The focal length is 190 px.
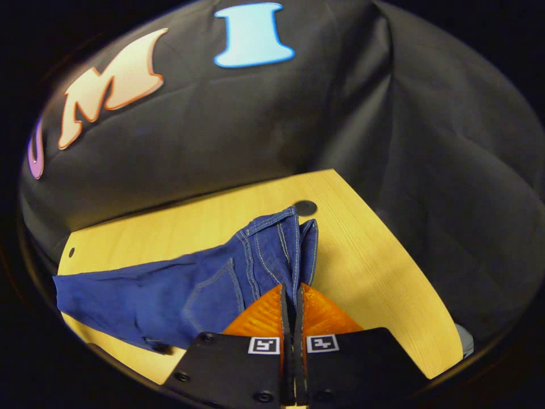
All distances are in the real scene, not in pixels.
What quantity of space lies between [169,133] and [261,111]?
15.1 centimetres

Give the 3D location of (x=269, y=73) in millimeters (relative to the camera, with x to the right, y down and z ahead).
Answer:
(-12, -220, 202)

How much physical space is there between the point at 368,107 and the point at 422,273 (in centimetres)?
39.2

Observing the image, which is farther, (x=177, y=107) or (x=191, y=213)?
(x=191, y=213)

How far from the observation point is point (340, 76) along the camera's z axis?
230 mm

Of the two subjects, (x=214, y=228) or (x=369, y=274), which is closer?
(x=369, y=274)

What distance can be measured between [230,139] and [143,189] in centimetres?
20.4

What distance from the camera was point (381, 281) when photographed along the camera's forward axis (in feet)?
0.702

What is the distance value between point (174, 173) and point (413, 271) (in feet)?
1.512

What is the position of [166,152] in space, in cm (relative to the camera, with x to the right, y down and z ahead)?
(-18.0, -9.8, 25.4)

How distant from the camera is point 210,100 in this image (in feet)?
0.698

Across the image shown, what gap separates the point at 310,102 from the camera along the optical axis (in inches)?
10.56

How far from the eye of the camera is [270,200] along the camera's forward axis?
14.92 inches

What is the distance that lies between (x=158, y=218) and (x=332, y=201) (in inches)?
15.80

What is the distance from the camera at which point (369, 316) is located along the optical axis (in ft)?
0.572

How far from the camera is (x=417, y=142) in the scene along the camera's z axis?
325mm

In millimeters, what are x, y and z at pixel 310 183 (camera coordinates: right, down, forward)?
(88, -55, 409)

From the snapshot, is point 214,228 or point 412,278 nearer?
point 412,278

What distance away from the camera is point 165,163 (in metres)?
0.269

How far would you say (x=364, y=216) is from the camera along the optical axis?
0.326 m

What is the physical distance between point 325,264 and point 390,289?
115 mm
